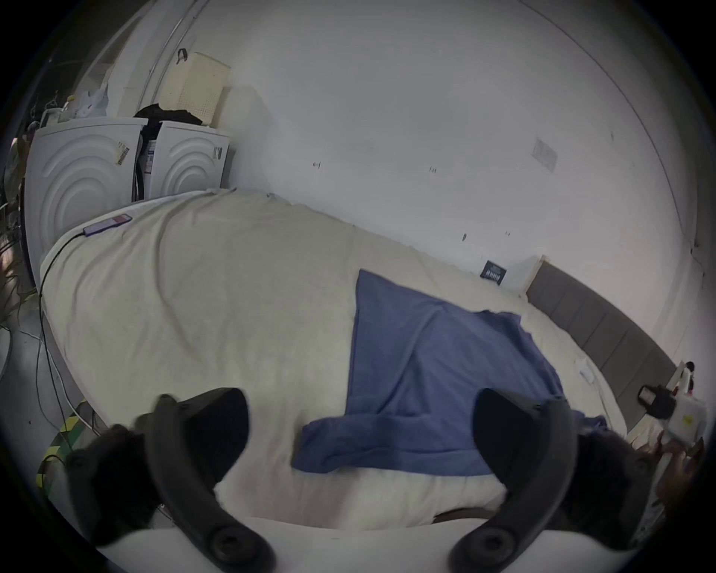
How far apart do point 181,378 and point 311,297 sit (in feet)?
0.833

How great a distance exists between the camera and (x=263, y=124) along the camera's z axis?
3.380 feet

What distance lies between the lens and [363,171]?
3.641ft

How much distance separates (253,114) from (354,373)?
5.352 feet

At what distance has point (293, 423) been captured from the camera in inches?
7.09

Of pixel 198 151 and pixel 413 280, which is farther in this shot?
pixel 198 151

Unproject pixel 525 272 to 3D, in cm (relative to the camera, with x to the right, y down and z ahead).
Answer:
(116.5, -10.6, 118.7)

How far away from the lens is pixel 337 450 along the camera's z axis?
0.169 m

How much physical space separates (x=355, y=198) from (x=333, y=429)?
47.10 inches

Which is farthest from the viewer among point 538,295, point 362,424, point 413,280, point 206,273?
point 538,295

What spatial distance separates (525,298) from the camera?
1109 millimetres

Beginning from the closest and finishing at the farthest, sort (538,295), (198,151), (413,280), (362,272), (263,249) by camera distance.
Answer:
(263,249) < (362,272) < (413,280) < (198,151) < (538,295)

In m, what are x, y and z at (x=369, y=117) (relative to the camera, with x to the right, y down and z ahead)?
(0.063, -0.977, 0.966)

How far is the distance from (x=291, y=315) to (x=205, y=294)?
14.4 cm

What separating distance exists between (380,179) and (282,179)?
61.1 cm

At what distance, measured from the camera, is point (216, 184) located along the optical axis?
105.7cm

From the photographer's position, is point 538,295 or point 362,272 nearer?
point 362,272

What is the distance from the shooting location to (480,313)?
1.877 feet

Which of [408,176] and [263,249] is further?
[408,176]

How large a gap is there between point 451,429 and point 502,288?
1.191 metres

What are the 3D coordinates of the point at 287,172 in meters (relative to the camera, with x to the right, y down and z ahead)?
(-0.441, -0.720, 1.157)

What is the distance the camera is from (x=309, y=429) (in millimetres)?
177

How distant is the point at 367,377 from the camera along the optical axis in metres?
0.268
